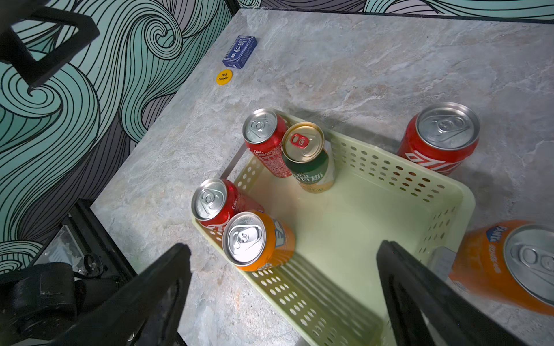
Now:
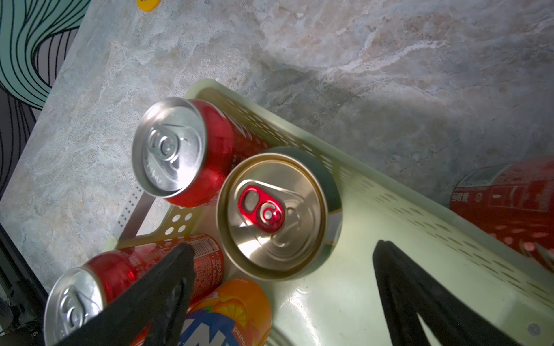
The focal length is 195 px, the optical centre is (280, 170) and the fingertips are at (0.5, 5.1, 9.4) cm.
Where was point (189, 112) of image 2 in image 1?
[270, 115]
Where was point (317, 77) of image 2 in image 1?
[320, 114]
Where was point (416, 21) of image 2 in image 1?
[369, 87]
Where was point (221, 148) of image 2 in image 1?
[280, 129]
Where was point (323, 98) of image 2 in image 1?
[324, 123]
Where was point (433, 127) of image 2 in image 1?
[382, 134]
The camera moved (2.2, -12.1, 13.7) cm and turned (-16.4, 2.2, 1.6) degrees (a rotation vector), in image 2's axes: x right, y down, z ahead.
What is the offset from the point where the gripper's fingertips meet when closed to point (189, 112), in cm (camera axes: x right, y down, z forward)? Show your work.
Same point in image 1: (270, 115)
Lens distortion: small
With the camera's turn undone = (270, 115) rotated by (16.4, -2.2, -1.6) degrees = (258, 48)
Shift in x = 258 − 189 = 69 px
Pixels from centre = 258 − 280 = -22 px
Depth = (focal length × move right − pixels from centre × move ahead) ÷ shift = (195 × 2.2 − (-22) × 13.7) ÷ 69 = (429 − (-301.4)) ÷ 69 = 730.4 ÷ 69 = 10.6 cm
Right of the camera ≈ -4.9 cm
Down from the camera ≈ -3.0 cm
Offset = (right, down, depth) − fingertips = (-4.9, -3.0, 10.6) − (0.5, 5.1, 9.4) = (-5.4, -8.1, 1.2) cm
Between the fingers? no
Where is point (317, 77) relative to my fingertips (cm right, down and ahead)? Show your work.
Same point in image 1: (320, 114)
Lens distortion: small
With the camera's turn undone = (320, 114) rotated by (16.4, -2.2, -1.6) degrees = (315, 46)
Shift in y = 46 − 77 = -31 px
Pixels from centre = 46 − 170 = -124 px
Depth = (focal length × move down − pixels from centre × move ahead) ÷ shift = (195 × (-12.1) − (-124) × 13.7) ÷ (-31) = (-2359.5 − (-1698.8)) ÷ (-31) = -660.7 ÷ (-31) = 21.3 cm
Right of the camera ≈ 4.1 cm
Down from the camera ≈ -9.5 cm
Offset = (right, down, depth) − fingertips = (4.1, -9.5, 21.3) − (0.5, 5.1, 9.4) = (3.6, -14.6, 11.9) cm
Between the fingers? no
